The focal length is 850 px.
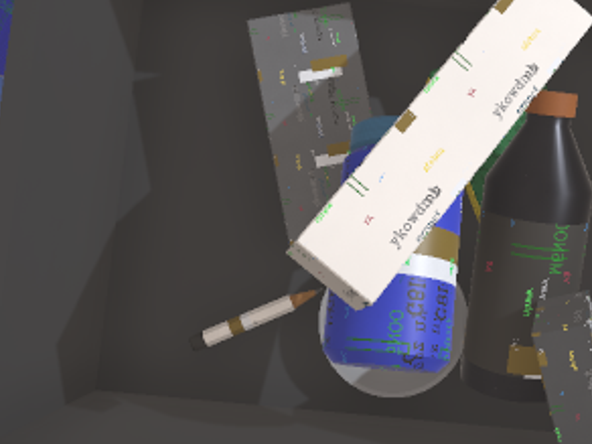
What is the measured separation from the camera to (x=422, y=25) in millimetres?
568

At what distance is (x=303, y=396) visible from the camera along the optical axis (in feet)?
1.845

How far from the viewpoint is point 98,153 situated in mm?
524

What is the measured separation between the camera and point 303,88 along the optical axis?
496 millimetres

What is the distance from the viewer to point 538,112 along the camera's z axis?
0.470 meters

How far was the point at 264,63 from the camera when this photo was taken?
1.634 feet

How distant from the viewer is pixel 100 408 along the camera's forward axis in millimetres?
514

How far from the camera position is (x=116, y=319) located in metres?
0.573

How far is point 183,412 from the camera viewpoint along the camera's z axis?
0.520 meters
